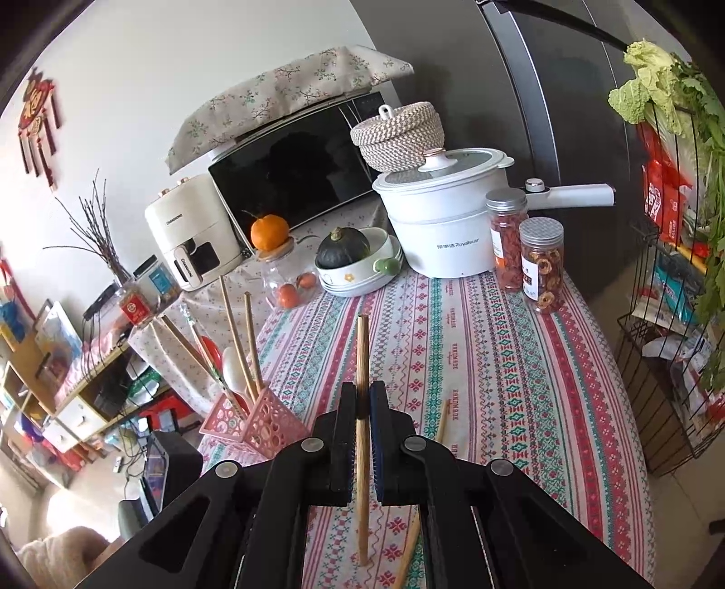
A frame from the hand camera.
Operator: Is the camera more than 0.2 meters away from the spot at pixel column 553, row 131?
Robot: yep
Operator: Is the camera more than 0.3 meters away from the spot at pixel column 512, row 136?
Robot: yep
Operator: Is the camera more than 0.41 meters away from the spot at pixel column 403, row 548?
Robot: nope
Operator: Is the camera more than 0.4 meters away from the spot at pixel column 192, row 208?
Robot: yep
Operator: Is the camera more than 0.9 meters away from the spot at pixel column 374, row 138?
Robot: nope
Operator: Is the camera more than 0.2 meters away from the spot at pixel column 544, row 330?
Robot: yep
